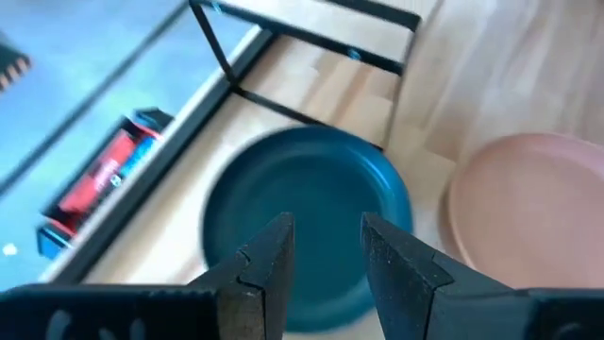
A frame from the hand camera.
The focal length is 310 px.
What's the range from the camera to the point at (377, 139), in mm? ~348 mm
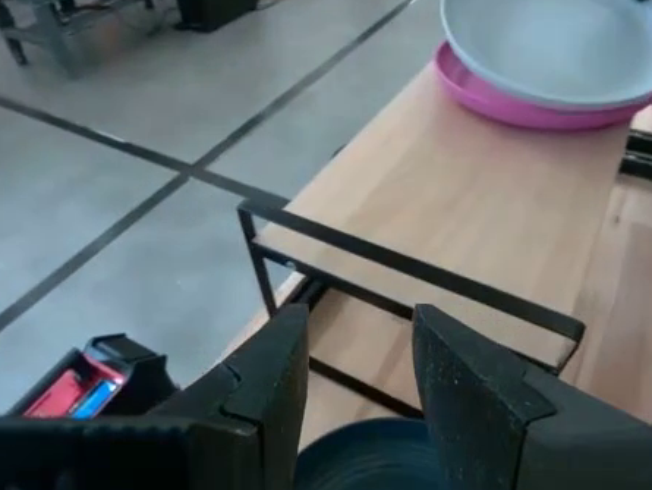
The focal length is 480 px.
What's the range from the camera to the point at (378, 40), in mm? ~3106 mm
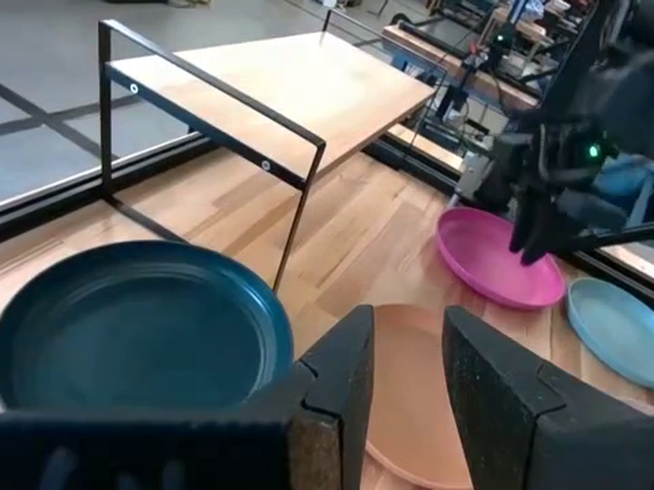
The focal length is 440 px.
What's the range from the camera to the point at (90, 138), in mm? ~2020 mm
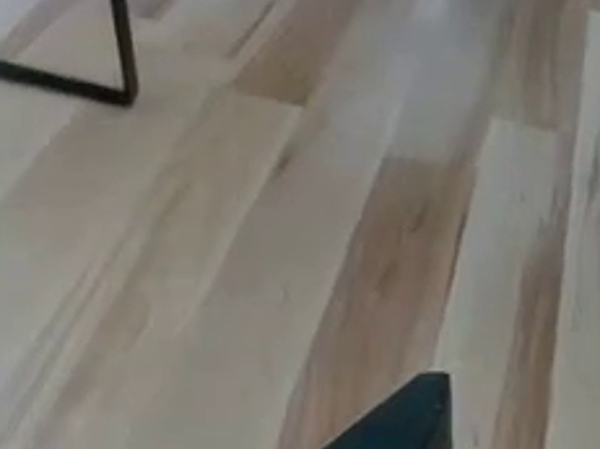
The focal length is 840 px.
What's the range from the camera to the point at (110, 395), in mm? ~293 mm
